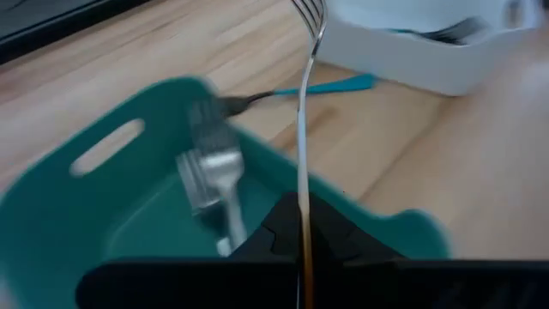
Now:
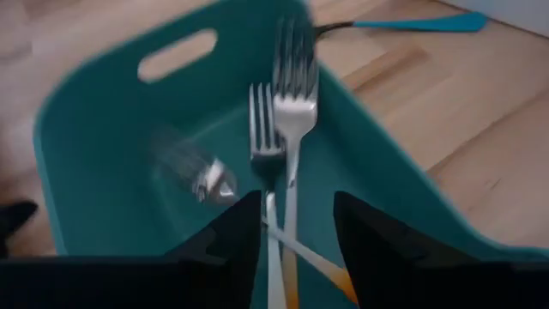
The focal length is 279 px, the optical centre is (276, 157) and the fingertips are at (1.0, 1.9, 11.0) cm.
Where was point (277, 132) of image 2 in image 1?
[209, 186]
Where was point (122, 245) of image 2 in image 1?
out of view
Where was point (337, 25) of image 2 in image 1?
[262, 95]
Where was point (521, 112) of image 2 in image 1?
[412, 148]
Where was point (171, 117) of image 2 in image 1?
[110, 198]
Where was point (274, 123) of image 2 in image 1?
[205, 179]
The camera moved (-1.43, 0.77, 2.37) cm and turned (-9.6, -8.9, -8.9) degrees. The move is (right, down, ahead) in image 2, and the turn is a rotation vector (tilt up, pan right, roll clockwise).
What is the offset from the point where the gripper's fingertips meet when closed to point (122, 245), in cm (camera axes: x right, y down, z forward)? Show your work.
Match in image 1: out of view, so can't triangulate
Depth by eye ≈ 12.7 cm
Right of the camera = (x − centre x) × depth / focal length = (122 − 276) × 12.7 / 279 = -7.0 cm
Down from the camera = (y − centre y) × depth / focal length = (245 − 157) × 12.7 / 279 = 4.0 cm
From the fingertips = (right, down, depth) − fingertips = (-7.0, 4.0, 12.7) − (1.0, 1.9, 11.0) = (-8.0, 2.1, 1.7) cm
Would closing now pinch that exact spot? no
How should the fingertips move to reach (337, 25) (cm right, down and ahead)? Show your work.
Match in image 1: (262, 95)
Lens distortion: small
With the camera's turn undone = (262, 95) rotated by (9.6, 8.9, 8.9) degrees = (320, 45)
Shift in y = 45 − 25 = 20 px
Pixels from centre = 45 − 157 = -112 px
Depth = (focal length × move down − pixels from centre × move ahead) / shift = (279 × 0.77 − (-112) × 2.37) / 20 = (214.83 − (-265.44)) / 20 = 480.27 / 20 = 24.0 cm
Right of the camera ≈ 5.4 cm
Down from the camera ≈ -11.4 cm
From the fingertips = (right, down, depth) − fingertips = (5.4, -11.4, 24.0) − (1.0, 1.9, 11.0) = (4.4, -13.3, 13.0) cm
Would closing now pinch that exact spot? no
